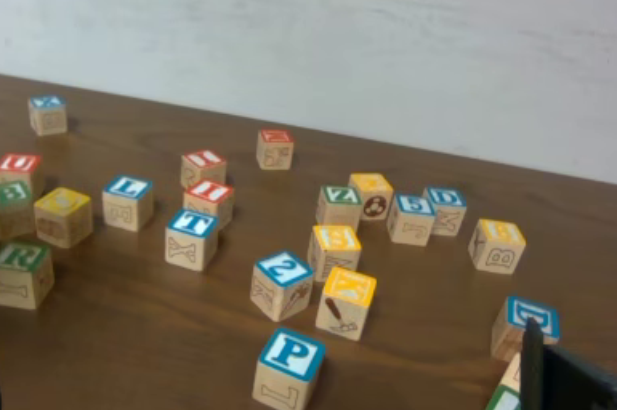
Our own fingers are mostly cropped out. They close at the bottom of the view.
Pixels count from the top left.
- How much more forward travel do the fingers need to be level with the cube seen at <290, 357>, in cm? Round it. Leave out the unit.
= 15
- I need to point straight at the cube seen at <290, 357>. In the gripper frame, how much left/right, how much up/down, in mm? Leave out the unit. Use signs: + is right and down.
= (+17, +114)
